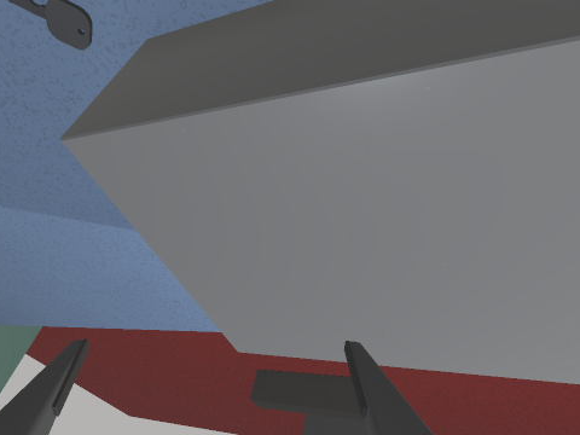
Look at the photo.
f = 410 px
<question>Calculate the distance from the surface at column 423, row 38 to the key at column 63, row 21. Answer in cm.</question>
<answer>19.9 cm.</answer>
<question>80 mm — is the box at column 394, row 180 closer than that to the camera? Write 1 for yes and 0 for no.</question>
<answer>0</answer>
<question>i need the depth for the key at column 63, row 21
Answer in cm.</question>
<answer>22.1 cm.</answer>
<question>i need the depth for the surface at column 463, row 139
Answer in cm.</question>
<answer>13.0 cm.</answer>
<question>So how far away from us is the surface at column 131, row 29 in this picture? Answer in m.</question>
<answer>0.222 m.</answer>
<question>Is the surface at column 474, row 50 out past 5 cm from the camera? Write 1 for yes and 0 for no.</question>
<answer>1</answer>
